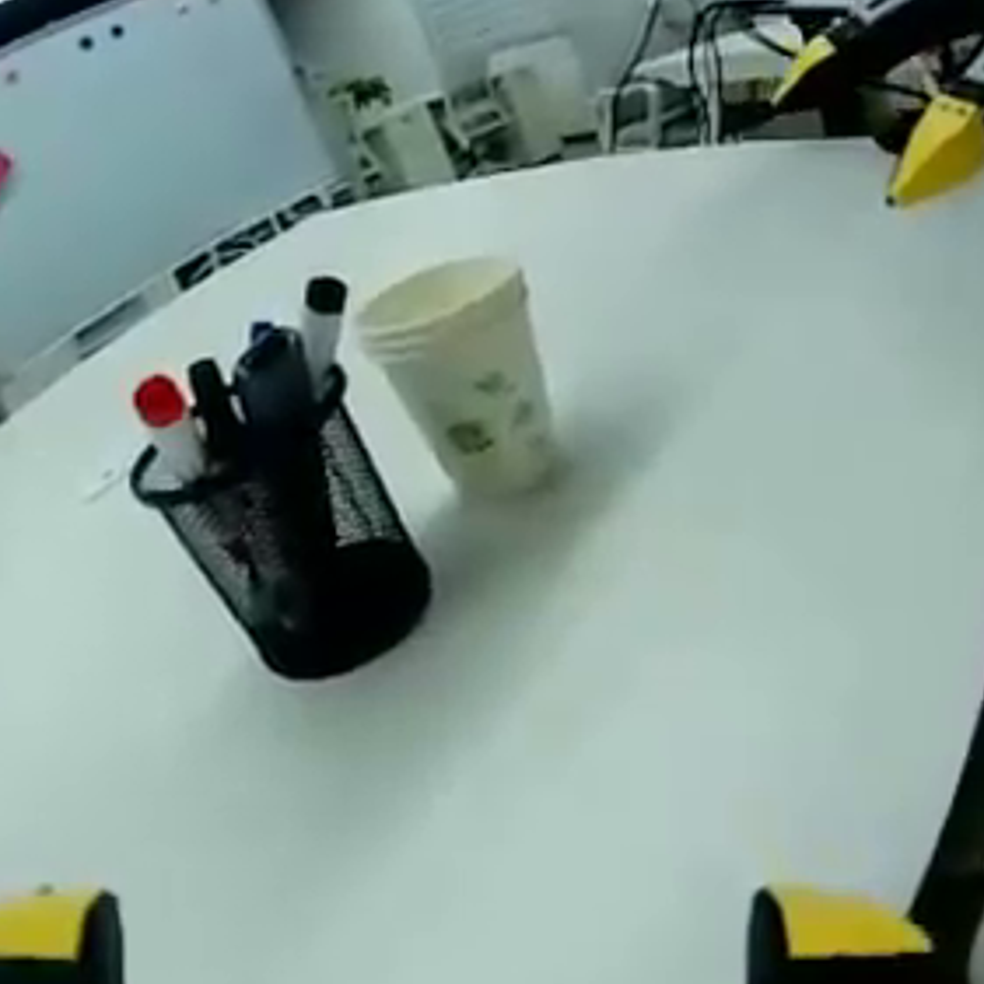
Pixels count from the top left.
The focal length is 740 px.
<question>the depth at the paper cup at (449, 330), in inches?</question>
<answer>I'd say 10.9 inches.</answer>
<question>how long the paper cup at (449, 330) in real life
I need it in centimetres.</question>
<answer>Roughly 10.6 centimetres at its longest.</answer>
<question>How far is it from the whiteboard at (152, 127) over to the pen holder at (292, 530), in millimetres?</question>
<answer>Roughly 1361 millimetres in a straight line.</answer>
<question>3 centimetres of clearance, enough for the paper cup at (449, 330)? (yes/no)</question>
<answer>no</answer>
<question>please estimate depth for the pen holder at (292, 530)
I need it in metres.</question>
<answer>That's 0.251 metres.</answer>
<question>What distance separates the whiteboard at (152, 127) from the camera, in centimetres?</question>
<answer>About 121.4 centimetres.</answer>
